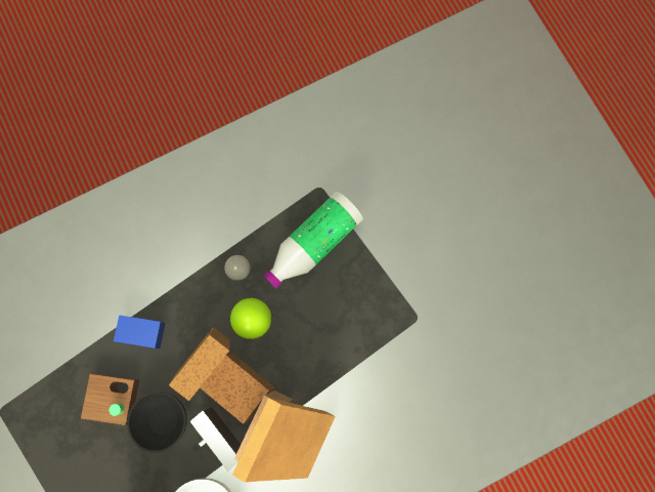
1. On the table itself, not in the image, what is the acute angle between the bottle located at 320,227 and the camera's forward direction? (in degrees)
49°
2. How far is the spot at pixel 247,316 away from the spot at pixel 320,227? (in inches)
7.3 inches
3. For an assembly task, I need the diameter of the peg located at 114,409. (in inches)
0.7 inches
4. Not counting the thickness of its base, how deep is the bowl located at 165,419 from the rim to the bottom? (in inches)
1.5 inches
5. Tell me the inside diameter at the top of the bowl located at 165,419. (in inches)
3.4 inches
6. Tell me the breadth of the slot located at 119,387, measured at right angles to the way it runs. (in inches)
0.7 inches
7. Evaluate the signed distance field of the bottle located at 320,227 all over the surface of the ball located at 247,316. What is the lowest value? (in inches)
1.2 inches
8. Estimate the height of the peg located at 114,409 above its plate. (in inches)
0.8 inches
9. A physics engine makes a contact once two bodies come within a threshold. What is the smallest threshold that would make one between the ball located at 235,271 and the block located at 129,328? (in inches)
5.2 inches
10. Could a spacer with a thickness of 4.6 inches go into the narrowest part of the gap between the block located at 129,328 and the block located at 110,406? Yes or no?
no
